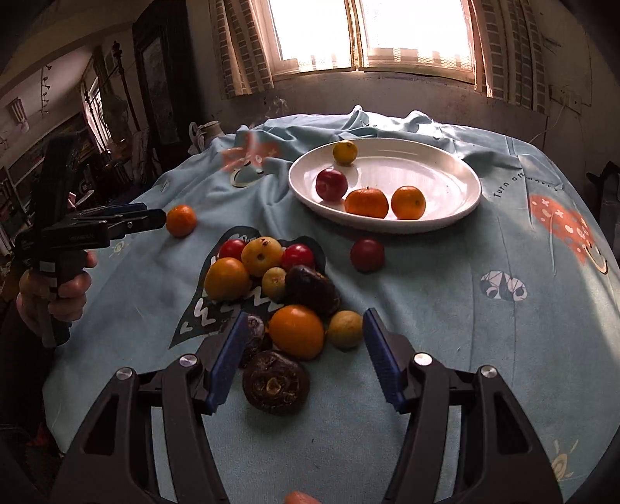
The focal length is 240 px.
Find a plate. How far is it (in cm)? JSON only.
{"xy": [386, 165], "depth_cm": 34.2}
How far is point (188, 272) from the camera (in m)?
0.244
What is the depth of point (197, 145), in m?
1.004
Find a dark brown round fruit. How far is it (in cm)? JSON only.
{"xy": [276, 384], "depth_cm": 12.9}
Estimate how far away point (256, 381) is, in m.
0.131
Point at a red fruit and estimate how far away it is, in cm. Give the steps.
Pixel: (367, 252)
Opposite edges: (350, 255), (384, 255)
Size in the image = 384 − 350 = 34 px
Physical size ≈ 2.9 cm
Depth = focal length × physical size ÷ size in the image = 240 × 2.9 ÷ 34 = 20.5 cm
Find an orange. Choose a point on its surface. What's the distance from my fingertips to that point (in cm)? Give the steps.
Where the fingertips would meet: pixel (309, 318), depth ≈ 12.9 cm
Orange: pixel (295, 328), depth ≈ 14.9 cm
Ahead = object depth − fingertip depth = 14.9 − 12.9 = 2.0 cm
Right of the fingertips ≈ -0.8 cm
Down from the fingertips ≈ 1.2 cm
Distance = √(ahead² + right² + down²) = √(2.0² + (-0.8)² + 1.2²) = 2.5 cm
